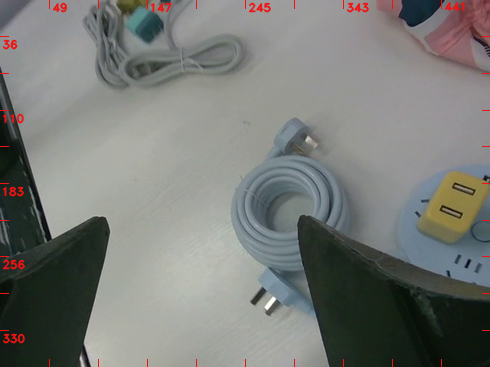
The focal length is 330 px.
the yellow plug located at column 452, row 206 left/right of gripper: right
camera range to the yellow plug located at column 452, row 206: 217 mm
